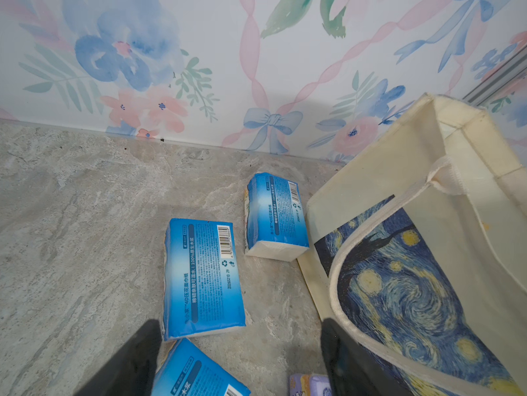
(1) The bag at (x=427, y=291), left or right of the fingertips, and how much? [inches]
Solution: 8.2 to the right
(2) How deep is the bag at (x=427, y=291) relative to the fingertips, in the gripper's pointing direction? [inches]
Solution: 4.6
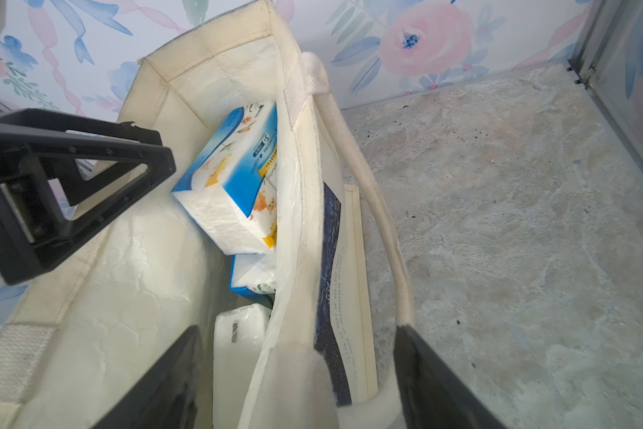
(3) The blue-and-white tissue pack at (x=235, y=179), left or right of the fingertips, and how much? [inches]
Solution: 2.4 to the left
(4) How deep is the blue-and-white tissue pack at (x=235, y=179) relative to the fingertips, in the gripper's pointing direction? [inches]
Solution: 5.8
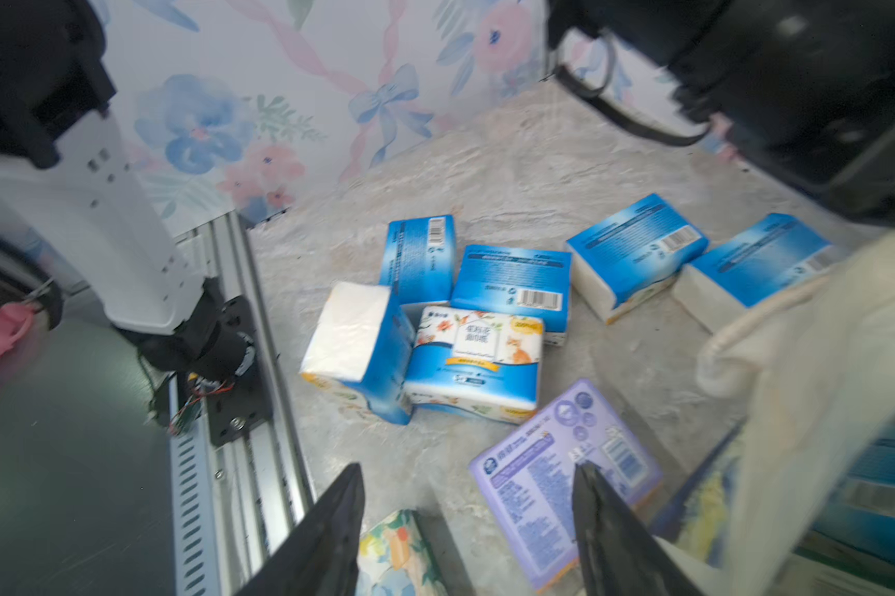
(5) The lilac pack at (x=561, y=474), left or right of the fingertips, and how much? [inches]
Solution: 2.8 to the right
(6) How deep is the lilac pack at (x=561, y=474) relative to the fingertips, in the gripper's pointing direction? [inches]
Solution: 5.4
